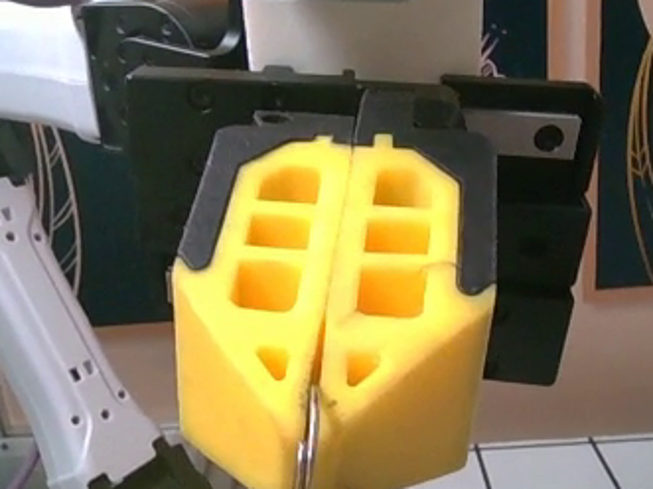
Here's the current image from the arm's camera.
1. Is the spot at (336, 440) more distant from the camera than 3 inches? Answer yes or no.
Yes.
2. What depth does the camera see the spot at (348, 97) at? (in inches)
6.6
3. how far is it the spot at (336, 440) to the spot at (444, 0)
(in inches)
4.2
4. Next, the distance between the spot at (52, 68) and the spot at (255, 436). (in inches)
10.0
5. How far is the spot at (348, 97) to the spot at (131, 411)? (in inches)
13.5
